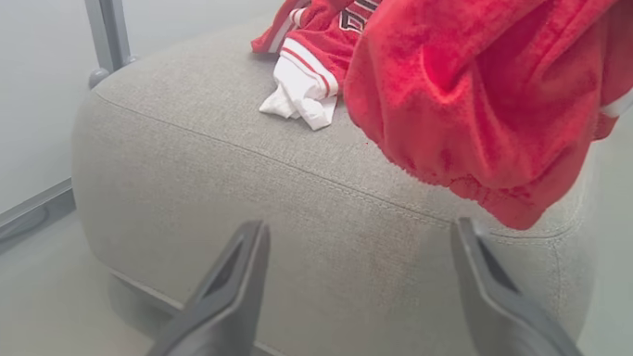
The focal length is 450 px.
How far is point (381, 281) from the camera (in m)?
0.339
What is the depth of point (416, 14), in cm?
16.5
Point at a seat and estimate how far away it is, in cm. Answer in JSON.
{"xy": [331, 235], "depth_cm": 34.8}
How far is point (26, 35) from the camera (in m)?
0.588
